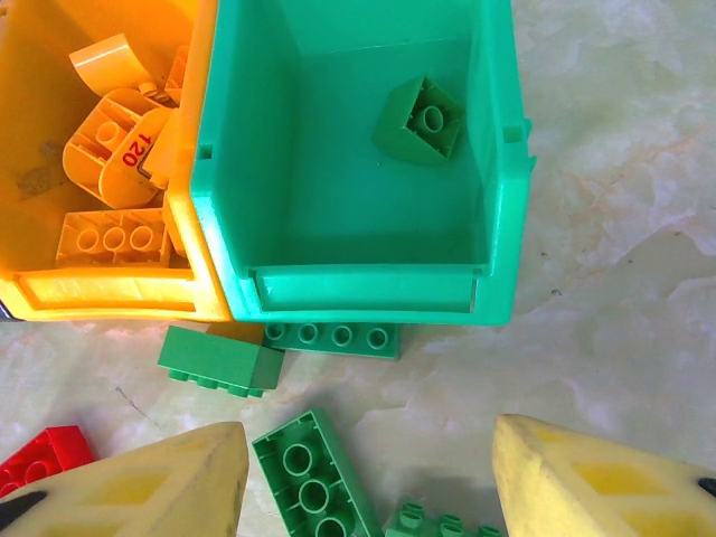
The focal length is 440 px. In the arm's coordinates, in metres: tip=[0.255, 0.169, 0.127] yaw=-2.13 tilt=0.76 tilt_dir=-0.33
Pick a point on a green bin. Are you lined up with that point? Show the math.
Green bin: pixel (368, 288)
Where the gripper would land if it went straight down: (421, 421)
Gap right in the picture ≈ -0.014 m
Gap up in the picture ≈ 0.054 m
Picture right, in the arm's axes = (cos(yaw), sin(yaw)) = (cos(-2.13), sin(-2.13)) = (-0.531, -0.848)
Picture up, in the arm's axes = (-sin(yaw), cos(yaw)) = (0.848, -0.531)
Move = gap right * picture right + gap up * picture up = -0.014 * (-0.531, -0.848) + 0.054 * (0.848, -0.531) = (0.053, -0.017) m
New position = tip + move = (0.255, 0.169) + (0.053, -0.017) = (0.308, 0.152) m
Length of the move = sqrt(0.053^2 + (-0.017)^2) = 0.056 m
Lined up (within 0.02 m)? 0.056 >= 0.02, so no
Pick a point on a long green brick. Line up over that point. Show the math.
Long green brick: pixel (310, 484)
Where the gripper would land if it went straight down: (421, 421)
Gap right in the picture ≈ -0.046 m
Gap up in the picture ≈ -0.024 m
Picture right, in the arm's axes = (cos(yaw), sin(yaw)) = (cos(-2.13), sin(-2.13)) = (-0.531, -0.848)
Picture up, in the arm's axes = (-sin(yaw), cos(yaw)) = (0.848, -0.531)
Move = gap right * picture right + gap up * picture up = -0.046 * (-0.531, -0.848) + (-0.024) * (0.848, -0.531) = (0.004, 0.052) m
New position = tip + move = (0.255, 0.169) + (0.004, 0.052) = (0.259, 0.221) m
Length of the move = sqrt(0.004^2 + 0.052^2) = 0.052 m
Lined up before moving (within 0.02 m)? 0.052 >= 0.02, so no
